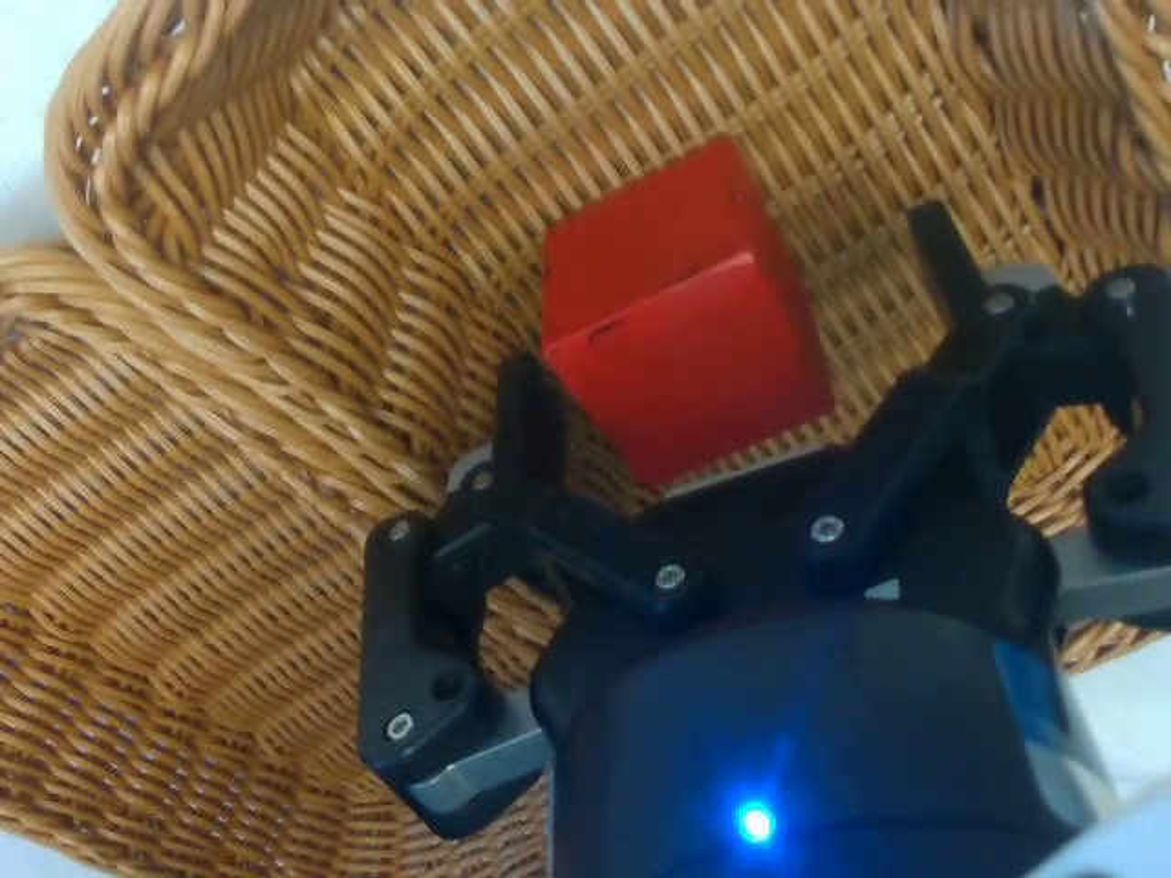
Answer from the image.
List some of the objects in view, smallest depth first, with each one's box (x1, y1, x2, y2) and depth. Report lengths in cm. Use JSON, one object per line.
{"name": "red cube", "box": [543, 139, 833, 485], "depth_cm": 23.2}
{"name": "brown wicker basket", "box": [0, 0, 1171, 876], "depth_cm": 24.5}

